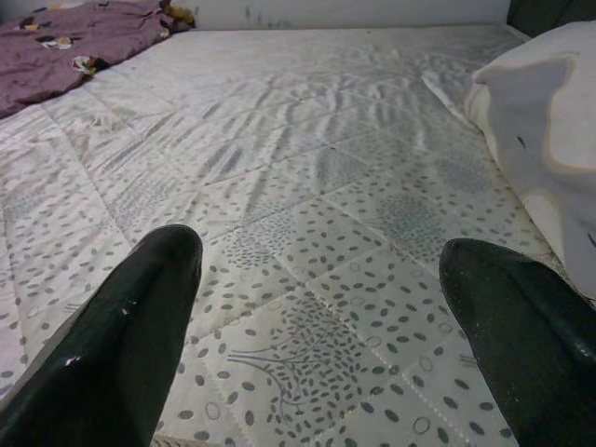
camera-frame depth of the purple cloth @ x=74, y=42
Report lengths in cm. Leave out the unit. 114.8
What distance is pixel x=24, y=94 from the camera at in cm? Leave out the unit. 77.5
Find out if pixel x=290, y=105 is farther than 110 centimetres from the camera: No.
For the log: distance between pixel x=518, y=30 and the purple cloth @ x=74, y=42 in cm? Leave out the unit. 132.2
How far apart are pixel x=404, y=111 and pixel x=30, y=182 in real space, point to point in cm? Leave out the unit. 57.6
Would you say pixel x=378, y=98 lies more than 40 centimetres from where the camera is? Yes.
